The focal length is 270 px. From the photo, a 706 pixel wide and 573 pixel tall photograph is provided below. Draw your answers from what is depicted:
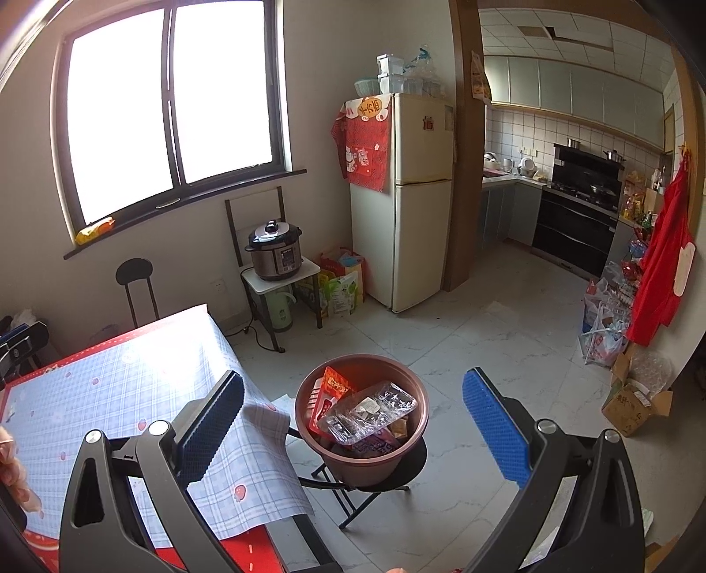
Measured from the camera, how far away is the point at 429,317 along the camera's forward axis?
70.07 inches

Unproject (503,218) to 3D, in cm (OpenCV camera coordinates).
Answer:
(168.9, -82.6, 260.1)

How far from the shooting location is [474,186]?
1.662m

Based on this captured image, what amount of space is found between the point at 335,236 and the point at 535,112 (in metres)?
2.827

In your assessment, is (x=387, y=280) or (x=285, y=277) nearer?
(x=285, y=277)

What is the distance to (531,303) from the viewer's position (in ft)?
6.023

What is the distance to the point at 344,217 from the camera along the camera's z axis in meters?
1.934

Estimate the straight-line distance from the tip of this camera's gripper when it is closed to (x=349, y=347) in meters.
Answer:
1.483

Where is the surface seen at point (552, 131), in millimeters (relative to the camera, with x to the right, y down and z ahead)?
(2351, -1900, 2089)

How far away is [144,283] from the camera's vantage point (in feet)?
4.018

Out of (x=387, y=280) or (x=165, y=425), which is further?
(x=387, y=280)

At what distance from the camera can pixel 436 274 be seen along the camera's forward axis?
1.874m

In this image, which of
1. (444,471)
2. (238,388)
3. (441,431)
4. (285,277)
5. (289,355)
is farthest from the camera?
(289,355)

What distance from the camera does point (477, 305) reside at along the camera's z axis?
185.9cm

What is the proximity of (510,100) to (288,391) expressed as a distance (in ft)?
11.652

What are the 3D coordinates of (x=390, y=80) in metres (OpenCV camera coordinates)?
(0.204, -1.110, 1.085)

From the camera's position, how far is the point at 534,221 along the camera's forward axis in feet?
7.875

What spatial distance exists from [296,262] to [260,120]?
39.14 inches

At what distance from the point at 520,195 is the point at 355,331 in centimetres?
235.1

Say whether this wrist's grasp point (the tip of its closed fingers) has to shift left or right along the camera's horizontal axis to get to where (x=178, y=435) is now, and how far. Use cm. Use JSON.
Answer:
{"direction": "left", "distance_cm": 5.7}

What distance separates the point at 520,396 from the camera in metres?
1.171

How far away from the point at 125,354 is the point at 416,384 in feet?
2.504

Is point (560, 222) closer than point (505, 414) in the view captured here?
No

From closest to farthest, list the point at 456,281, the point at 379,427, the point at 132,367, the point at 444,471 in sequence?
the point at 379,427 < the point at 132,367 < the point at 444,471 < the point at 456,281

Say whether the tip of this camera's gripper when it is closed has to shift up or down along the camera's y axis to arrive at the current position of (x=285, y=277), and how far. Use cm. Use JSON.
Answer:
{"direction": "up", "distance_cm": 12.0}

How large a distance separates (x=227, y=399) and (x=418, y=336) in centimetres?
162.2

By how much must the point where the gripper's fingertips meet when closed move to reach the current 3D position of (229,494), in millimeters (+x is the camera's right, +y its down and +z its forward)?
(-182, 263, 161)
